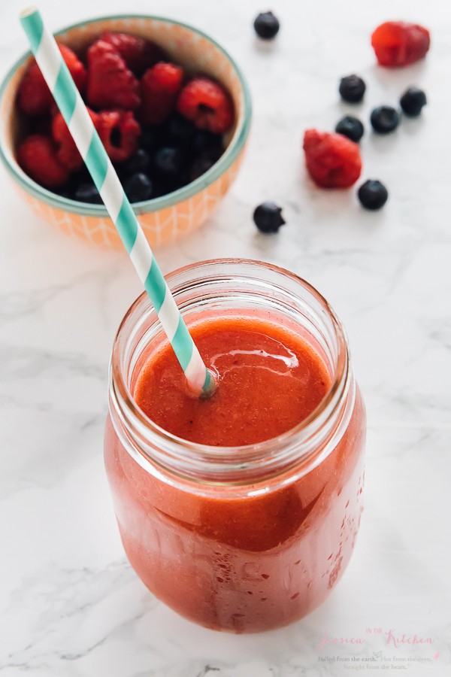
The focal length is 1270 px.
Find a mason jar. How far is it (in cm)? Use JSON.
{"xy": [249, 491], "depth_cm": 38.2}
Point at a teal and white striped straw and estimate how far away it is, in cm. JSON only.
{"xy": [113, 199], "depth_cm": 35.7}
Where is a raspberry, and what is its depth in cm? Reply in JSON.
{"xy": [110, 79], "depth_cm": 55.0}
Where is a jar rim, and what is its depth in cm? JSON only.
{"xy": [226, 452], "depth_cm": 36.5}
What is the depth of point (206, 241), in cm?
55.4
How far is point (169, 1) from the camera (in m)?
0.660
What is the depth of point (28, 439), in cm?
49.5
